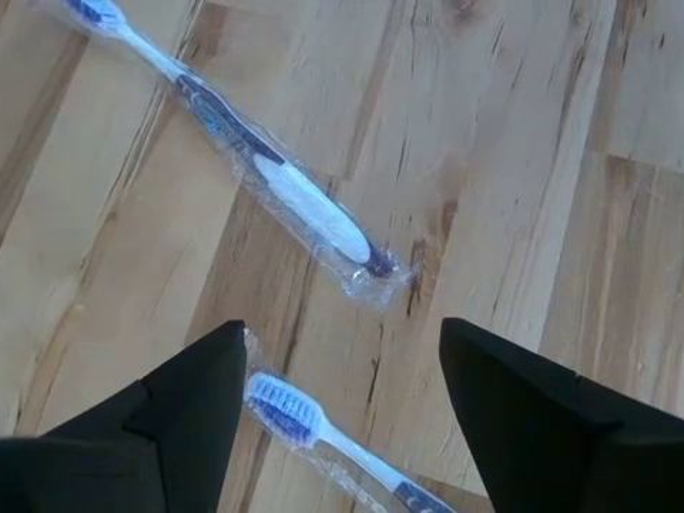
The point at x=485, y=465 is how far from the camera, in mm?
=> 89 mm
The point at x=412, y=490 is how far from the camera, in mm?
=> 167 mm
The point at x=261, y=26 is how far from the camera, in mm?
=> 202 mm
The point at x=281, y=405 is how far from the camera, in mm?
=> 161 mm
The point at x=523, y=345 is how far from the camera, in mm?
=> 180 mm
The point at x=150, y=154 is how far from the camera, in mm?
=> 189 mm
